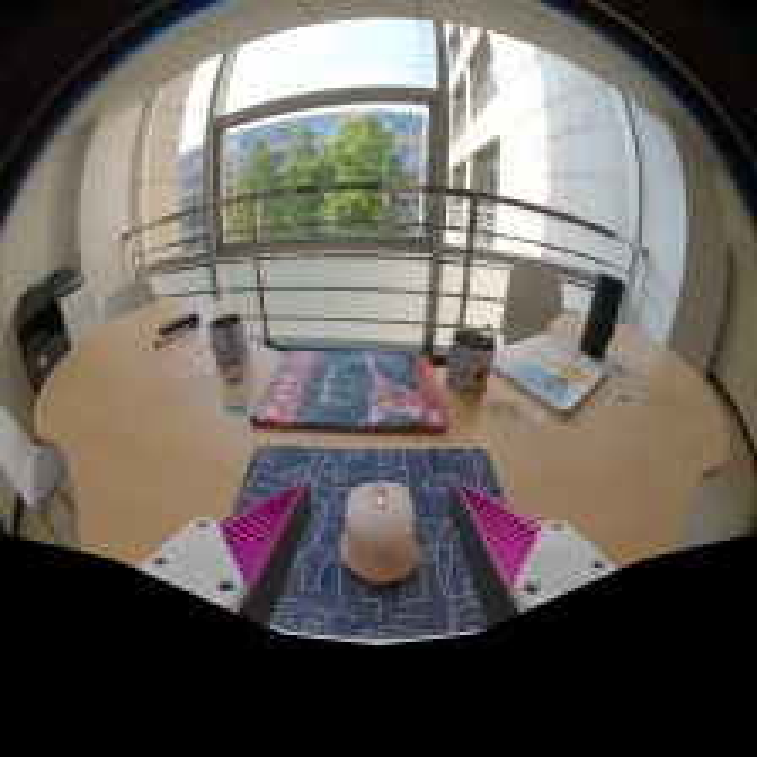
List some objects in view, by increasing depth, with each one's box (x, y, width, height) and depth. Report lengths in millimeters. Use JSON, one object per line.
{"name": "dark blue mouse pad", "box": [233, 446, 271, 193], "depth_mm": 207}
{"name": "beige computer mouse", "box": [341, 480, 78, 101], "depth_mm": 239}
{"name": "small card", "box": [223, 395, 27, 21], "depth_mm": 436}
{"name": "printed mug", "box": [446, 331, 47, 61], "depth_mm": 446}
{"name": "printed mug", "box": [210, 314, 40, 54], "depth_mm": 495}
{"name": "white book", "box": [493, 335, 115, 81], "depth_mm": 526}
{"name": "black cylindrical bottle", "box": [578, 274, 47, 84], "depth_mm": 531}
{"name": "white chair", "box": [500, 260, 64, 85], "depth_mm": 1291}

